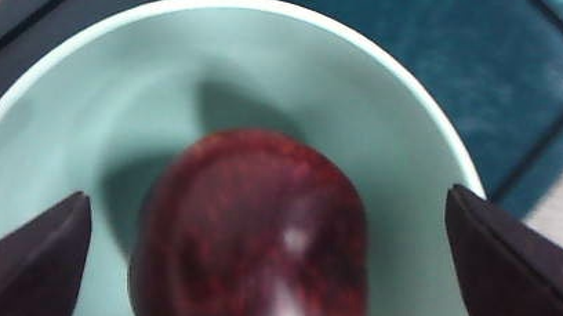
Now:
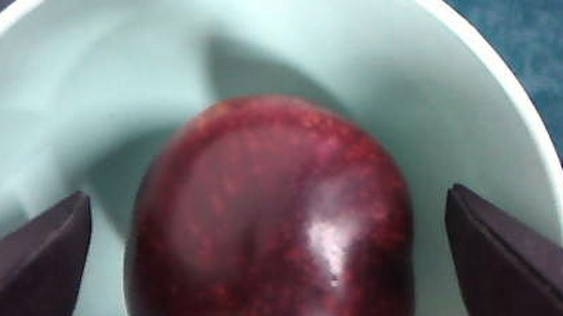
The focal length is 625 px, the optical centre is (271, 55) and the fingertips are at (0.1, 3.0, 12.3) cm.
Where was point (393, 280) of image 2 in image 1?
[350, 278]
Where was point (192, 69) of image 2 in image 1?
[188, 106]
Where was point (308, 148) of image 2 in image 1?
[285, 171]
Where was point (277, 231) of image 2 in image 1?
[260, 236]
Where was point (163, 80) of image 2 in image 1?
[164, 115]
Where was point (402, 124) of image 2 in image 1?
[361, 155]
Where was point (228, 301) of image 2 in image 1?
[219, 292]
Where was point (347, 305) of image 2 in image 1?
[314, 297]
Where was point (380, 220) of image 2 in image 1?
[341, 229]
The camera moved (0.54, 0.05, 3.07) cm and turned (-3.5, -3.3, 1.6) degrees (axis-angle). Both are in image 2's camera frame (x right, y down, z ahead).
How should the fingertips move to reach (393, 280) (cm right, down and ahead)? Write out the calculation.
In image 1: (350, 278)
Lens distortion: small
With the camera's turn undone = (350, 278) rotated by (3.5, 3.3, -1.6) degrees = (391, 235)
Disparity in y = 235 - 280 = -45 px
Pixels from centre = 235 - 55 = 180 px
Depth = (focal length · move down - pixels from centre · move ahead) / disparity = (625 · 0.05 - 180 · 3.07) / (-45) = (31.25 - 552.6) / (-45) = -521.35 / (-45) = 11.6 cm
Right of the camera = (x - centre x) · depth / focal length = (393 - 271) · 11.6 / 625 = 2.3 cm
Down from the camera = (y - centre y) · depth / focal length = (280 - 55) · 11.6 / 625 = 4.2 cm
Offset = (right, down, depth) - fingertips = (2.3, 4.2, 11.6) - (0.1, 3.0, 12.3) = (2.2, 1.2, -0.7) cm
Is that point where the fingertips would close? maybe
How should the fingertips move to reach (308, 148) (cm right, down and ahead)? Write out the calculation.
In image 1: (285, 171)
Lens distortion: small
With the camera's turn undone = (285, 171) rotated by (3.5, 3.3, -1.6) degrees = (323, 131)
Disparity in y = 131 - 148 = -17 px
Pixels from centre = 131 - 55 = 76 px
Depth = (focal length · move down - pixels from centre · move ahead) / disparity = (625 · 0.05 - 76 · 3.07) / (-17) = (31.25 - 233.32) / (-17) = -202.07 / (-17) = 11.9 cm
Right of the camera = (x - centre x) · depth / focal length = (308 - 271) · 11.9 / 625 = 0.7 cm
Down from the camera = (y - centre y) · depth / focal length = (148 - 55) · 11.9 / 625 = 1.8 cm
Offset = (right, down, depth) - fingertips = (0.7, 1.8, 11.9) - (0.1, 3.0, 12.3) = (0.6, -1.2, -0.4) cm
Is that point where the fingertips would close? maybe
